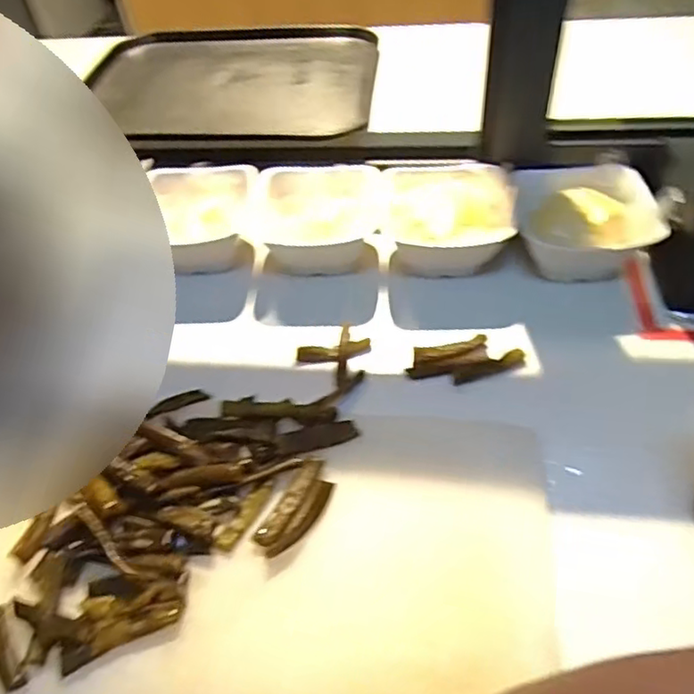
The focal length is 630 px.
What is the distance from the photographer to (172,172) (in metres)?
0.808

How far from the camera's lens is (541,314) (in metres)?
0.695

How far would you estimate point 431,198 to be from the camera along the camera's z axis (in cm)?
74.8

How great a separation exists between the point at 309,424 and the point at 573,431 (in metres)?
0.251

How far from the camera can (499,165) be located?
0.753 metres

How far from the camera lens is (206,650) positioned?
46.6 cm

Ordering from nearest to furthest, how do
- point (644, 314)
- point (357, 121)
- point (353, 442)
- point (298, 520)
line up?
point (298, 520) → point (353, 442) → point (644, 314) → point (357, 121)

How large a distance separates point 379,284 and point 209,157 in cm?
29.4

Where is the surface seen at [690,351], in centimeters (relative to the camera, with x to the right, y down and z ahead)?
(35.2, 0.5, 64.1)

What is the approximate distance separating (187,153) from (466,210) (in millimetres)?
368

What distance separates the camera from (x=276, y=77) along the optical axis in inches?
36.49

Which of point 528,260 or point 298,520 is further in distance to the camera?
point 528,260

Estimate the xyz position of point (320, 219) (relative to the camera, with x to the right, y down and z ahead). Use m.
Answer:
(-0.032, -0.155, 0.763)

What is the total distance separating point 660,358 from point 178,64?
78.7cm

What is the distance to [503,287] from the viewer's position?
2.373 ft

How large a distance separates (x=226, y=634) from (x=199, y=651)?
2.2 centimetres

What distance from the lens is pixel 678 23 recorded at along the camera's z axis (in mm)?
630

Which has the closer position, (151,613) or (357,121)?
(151,613)

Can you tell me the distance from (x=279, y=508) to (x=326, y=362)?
182 millimetres

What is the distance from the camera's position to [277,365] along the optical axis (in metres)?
0.661

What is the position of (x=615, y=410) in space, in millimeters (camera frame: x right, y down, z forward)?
(259, 62, 606)

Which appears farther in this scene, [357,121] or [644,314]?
[357,121]

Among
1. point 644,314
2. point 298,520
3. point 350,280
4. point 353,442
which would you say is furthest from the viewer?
point 350,280
